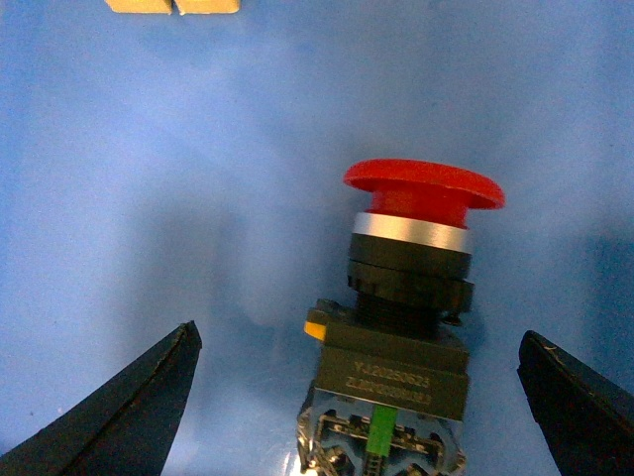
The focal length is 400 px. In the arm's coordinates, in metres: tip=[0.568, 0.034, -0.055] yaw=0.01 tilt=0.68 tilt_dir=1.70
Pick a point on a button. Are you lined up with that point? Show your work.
Button: at (407, 298)
Going straight down, the gripper lands at: (351, 327)
Error right in the picture ~ 0.011 m
Error up in the picture ~ 0.007 m
Picture right, in the arm's axes = (cos(yaw), sin(yaw)) = (cos(0.01), sin(0.01)) = (1.000, 0.010)
Picture up, in the arm's axes = (-sin(yaw), cos(yaw)) = (-0.010, 1.000)
Move = error right * picture right + error up * picture up = 0.011 * (1.000, 0.010) + 0.007 * (-0.010, 1.000) = (0.011, 0.007) m
Target = tip + move = (0.568, 0.034) + (0.011, 0.007) = (0.579, 0.041) m
Distance to move = sqrt(0.011**2 + 0.007**2) = 0.013 m
Lined up (within 0.02 m)? 0.013 < 0.02, so yes
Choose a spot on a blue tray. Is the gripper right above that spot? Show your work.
Blue tray: at (149, 197)
Going straight down, the gripper lands at: (351, 327)
Error right in the picture ~ -0.066 m
Error up in the picture ~ 0.039 m
Picture right, in the arm's axes = (cos(yaw), sin(yaw)) = (cos(0.01), sin(0.01)) = (1.000, 0.010)
Picture up, in the arm's axes = (-sin(yaw), cos(yaw)) = (-0.010, 1.000)
Move = error right * picture right + error up * picture up = -0.066 * (1.000, 0.010) + 0.039 * (-0.010, 1.000) = (-0.066, 0.038) m
Target = tip + move = (0.568, 0.034) + (-0.066, 0.038) = (0.502, 0.072) m
Distance to move = sqrt((-0.066)**2 + 0.038**2) = 0.076 m
Lined up (within 0.02 m)? 0.076 >= 0.02, so no
